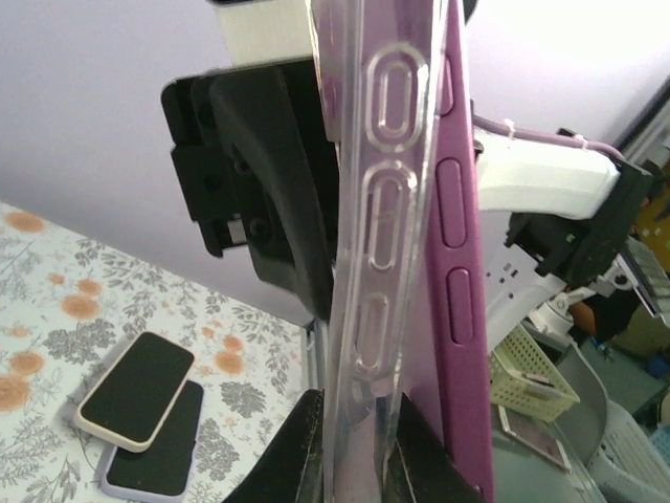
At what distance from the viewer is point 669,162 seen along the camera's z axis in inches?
28.79

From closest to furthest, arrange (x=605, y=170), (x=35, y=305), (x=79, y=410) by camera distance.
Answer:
(x=605, y=170) < (x=79, y=410) < (x=35, y=305)

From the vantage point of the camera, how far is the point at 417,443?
67 mm

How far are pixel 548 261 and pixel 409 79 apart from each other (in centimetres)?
42.0

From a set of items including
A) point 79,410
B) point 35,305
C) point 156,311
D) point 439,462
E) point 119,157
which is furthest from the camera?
point 119,157

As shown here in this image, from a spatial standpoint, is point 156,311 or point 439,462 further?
point 156,311

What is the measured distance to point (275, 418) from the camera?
576 millimetres

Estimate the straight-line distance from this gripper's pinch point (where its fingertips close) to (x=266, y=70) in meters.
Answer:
0.089

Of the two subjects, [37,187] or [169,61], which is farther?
[37,187]

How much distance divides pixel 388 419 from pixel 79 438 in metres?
0.456

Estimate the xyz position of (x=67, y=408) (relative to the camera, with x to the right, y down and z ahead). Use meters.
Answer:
(-0.260, 0.152, 0.445)

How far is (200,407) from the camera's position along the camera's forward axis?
51.4 centimetres

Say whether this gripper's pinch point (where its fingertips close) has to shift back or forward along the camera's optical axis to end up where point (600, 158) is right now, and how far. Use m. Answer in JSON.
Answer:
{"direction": "forward", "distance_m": 0.277}

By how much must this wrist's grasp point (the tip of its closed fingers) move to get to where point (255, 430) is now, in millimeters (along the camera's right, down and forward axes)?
(-99, 179, 449)

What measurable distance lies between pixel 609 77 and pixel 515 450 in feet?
2.109

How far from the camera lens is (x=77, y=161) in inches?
26.65

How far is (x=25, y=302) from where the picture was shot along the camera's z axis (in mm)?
522

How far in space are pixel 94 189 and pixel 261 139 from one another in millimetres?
688

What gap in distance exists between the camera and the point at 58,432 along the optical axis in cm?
42.1

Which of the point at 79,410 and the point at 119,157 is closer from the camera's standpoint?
the point at 79,410

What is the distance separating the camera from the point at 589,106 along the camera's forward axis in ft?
2.272

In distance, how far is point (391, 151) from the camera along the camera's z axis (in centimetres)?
6.6

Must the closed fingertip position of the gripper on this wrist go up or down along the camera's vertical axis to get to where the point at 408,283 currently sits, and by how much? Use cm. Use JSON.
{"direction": "up", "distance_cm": 2.9}

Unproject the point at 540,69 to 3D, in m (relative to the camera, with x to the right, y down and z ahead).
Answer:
(0.306, -0.270, 0.660)

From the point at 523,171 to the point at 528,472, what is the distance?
25.44 inches

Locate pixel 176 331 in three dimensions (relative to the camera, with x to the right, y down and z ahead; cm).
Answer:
(-21.2, 10.7, 61.2)

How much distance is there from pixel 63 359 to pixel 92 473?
135mm
